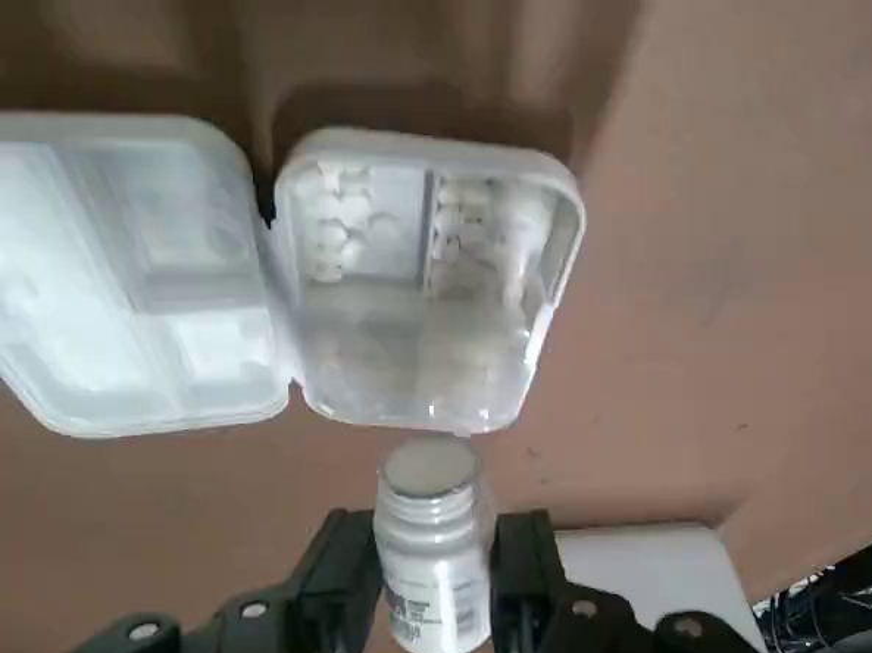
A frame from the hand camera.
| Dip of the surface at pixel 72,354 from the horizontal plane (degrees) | 17 |
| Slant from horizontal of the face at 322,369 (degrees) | 4 |
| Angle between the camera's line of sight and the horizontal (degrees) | 41 |
